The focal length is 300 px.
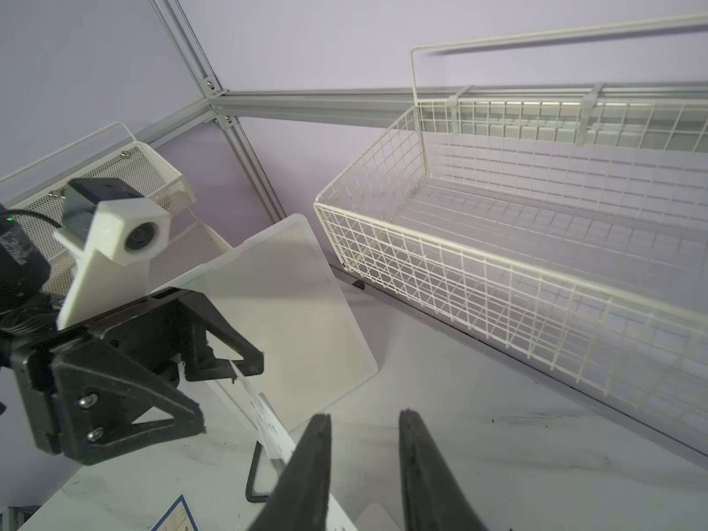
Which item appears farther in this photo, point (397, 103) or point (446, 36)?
point (397, 103)

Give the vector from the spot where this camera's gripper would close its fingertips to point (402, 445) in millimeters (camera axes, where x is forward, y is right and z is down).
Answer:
(-8, 11, 1)

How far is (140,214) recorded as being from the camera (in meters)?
0.174

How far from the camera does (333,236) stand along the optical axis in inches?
10.10

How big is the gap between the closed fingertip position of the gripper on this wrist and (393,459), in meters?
0.419

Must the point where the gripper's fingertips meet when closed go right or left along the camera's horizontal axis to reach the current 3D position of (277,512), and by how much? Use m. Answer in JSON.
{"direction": "left", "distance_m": 0.018}

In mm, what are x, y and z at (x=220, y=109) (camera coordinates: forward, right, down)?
(582, -260, -284)

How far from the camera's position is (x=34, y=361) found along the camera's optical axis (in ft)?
0.544

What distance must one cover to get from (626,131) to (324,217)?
0.219 meters

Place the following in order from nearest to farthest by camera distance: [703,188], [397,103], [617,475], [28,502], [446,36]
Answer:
[703,188], [446,36], [397,103], [617,475], [28,502]

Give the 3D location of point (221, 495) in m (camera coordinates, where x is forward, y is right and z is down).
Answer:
(0.486, -0.210, 0.341)

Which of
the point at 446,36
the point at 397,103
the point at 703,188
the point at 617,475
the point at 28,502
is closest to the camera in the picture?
the point at 703,188

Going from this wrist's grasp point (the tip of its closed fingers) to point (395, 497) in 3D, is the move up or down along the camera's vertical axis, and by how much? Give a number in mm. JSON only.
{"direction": "down", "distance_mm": 250}

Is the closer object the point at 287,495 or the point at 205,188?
the point at 287,495

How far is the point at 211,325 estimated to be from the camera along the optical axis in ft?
0.731

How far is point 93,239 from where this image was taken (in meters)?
0.170

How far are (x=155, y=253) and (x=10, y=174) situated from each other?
445mm

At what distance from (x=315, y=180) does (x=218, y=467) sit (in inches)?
19.59

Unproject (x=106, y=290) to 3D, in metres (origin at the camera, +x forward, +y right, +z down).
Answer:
(0.193, -0.157, 0.014)

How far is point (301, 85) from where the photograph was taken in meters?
0.424

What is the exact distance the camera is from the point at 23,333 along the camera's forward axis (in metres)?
0.185

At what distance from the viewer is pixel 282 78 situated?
0.444m

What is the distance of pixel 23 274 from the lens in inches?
8.06

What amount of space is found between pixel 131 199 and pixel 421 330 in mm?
497

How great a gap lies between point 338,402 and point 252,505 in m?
0.184

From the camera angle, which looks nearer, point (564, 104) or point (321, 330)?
point (564, 104)

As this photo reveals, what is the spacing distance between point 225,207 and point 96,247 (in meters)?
0.555
